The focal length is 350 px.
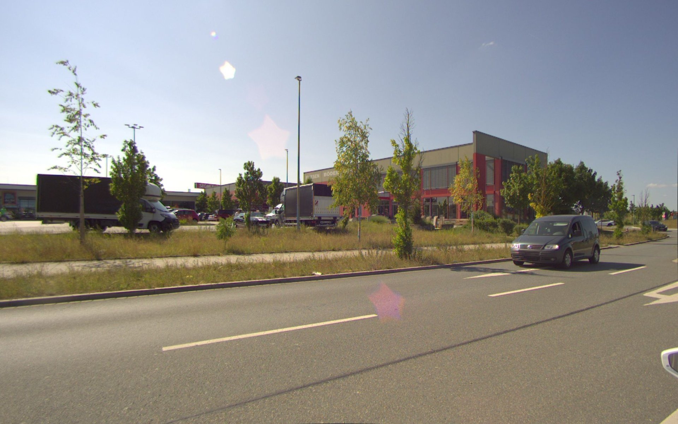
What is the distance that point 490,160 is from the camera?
47.6 metres

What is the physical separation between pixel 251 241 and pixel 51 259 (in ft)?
22.6

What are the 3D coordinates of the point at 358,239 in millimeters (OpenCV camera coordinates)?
(858, 1221, 17444)

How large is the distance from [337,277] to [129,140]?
1618 centimetres

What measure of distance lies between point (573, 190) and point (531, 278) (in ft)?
121

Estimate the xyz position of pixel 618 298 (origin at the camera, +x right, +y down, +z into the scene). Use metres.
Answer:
(5.35, 1.54, 6.71)

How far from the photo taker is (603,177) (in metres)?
54.1

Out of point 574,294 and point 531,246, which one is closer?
point 574,294

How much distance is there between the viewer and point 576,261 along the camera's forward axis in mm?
12858

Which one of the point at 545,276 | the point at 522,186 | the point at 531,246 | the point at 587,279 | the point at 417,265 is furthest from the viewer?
the point at 522,186

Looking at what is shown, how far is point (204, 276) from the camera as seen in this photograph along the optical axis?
8.60 meters

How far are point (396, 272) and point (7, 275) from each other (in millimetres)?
9456

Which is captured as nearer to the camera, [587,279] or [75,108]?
[587,279]

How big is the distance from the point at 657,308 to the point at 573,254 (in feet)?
21.7

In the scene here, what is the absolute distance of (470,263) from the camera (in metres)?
12.5

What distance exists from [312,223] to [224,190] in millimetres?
46917

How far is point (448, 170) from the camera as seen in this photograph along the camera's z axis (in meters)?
52.4

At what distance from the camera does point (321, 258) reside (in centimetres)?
1227

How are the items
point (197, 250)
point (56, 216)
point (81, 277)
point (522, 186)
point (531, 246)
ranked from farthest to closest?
point (522, 186)
point (56, 216)
point (197, 250)
point (531, 246)
point (81, 277)

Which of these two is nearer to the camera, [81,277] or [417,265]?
[81,277]

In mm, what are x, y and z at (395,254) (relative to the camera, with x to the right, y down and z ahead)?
(2058, 1487, 13298)

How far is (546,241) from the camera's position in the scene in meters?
12.0

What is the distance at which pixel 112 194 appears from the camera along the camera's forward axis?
1858cm
